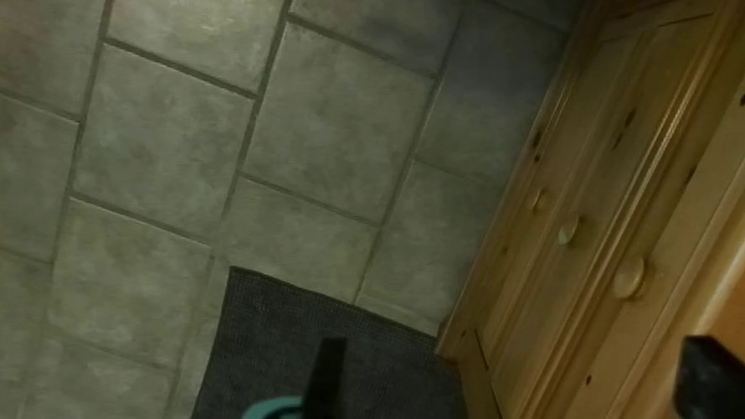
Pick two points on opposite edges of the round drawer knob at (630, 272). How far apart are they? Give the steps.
Actual span ≈ 4.1 cm
Endpoints: (622, 299), (636, 257)
Span in the image = √((636 - 622)² + (299 - 257)²) = 44 px
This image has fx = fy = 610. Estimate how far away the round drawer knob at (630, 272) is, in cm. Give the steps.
Distance = focal length × actual span / span in the image = 610 × 4.1 / 44 = 56.8 cm
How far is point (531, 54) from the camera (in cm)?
113.9
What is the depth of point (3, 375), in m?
1.346
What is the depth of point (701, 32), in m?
0.642
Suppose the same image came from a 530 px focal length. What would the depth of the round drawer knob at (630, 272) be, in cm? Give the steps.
Distance = focal length × actual span / span in the image = 530 × 4.1 / 44 = 49.4 cm
